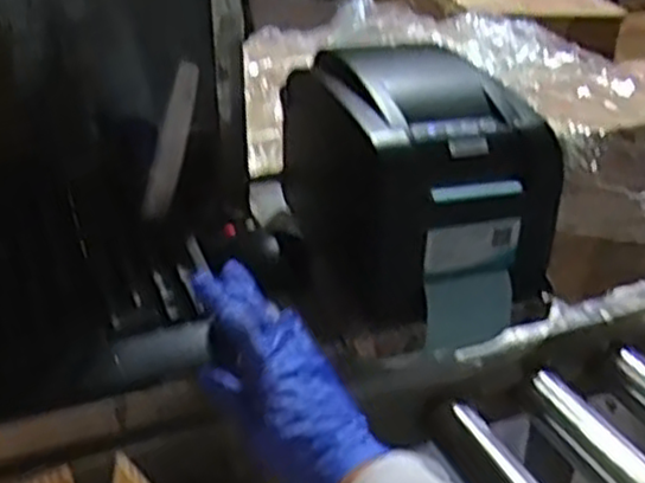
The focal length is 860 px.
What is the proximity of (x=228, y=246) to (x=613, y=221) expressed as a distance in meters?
0.75

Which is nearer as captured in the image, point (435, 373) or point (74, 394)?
point (74, 394)

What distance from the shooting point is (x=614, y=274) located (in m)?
1.39

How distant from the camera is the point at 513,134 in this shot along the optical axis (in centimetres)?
63.2

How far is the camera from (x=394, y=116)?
0.62 m

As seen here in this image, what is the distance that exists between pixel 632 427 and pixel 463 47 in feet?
2.69

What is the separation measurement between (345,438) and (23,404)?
0.20 meters

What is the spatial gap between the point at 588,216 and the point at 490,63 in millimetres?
337

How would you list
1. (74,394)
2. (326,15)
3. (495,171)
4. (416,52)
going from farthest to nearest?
1. (326,15)
2. (416,52)
3. (495,171)
4. (74,394)

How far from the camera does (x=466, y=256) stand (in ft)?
2.08

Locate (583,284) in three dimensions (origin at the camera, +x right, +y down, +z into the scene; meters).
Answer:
(0.426, 0.071, 1.395)

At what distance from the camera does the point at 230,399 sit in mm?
554

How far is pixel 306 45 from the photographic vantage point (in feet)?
5.04

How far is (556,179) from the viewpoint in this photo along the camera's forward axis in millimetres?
631

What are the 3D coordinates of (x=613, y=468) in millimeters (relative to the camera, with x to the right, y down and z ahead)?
(246, 192, 722)

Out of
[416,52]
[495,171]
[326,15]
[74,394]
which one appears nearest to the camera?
[74,394]

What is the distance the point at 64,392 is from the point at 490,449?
36.9 cm

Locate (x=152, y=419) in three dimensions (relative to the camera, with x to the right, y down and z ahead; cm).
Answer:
(-11.1, 11.6, 56.4)

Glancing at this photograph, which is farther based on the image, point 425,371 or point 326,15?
point 326,15

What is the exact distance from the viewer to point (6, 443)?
1.747ft

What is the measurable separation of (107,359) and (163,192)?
22.7 centimetres

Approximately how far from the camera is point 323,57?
0.70 meters

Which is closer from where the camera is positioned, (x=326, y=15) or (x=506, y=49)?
(x=506, y=49)
